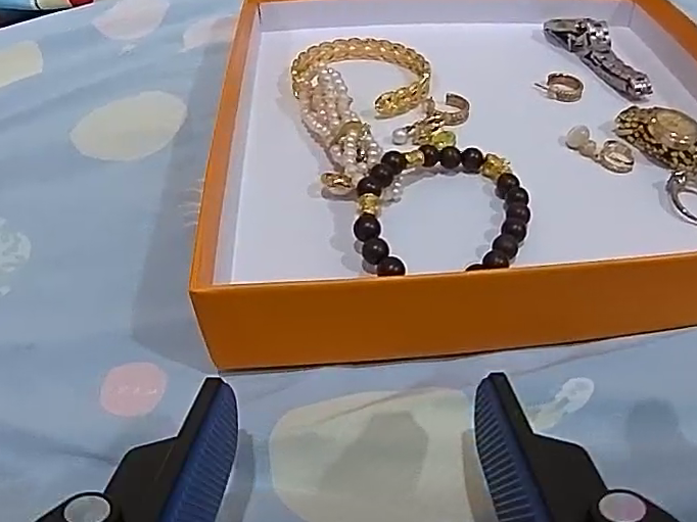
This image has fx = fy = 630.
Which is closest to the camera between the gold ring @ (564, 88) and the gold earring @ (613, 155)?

gold earring

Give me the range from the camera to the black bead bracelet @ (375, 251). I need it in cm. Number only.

18.0

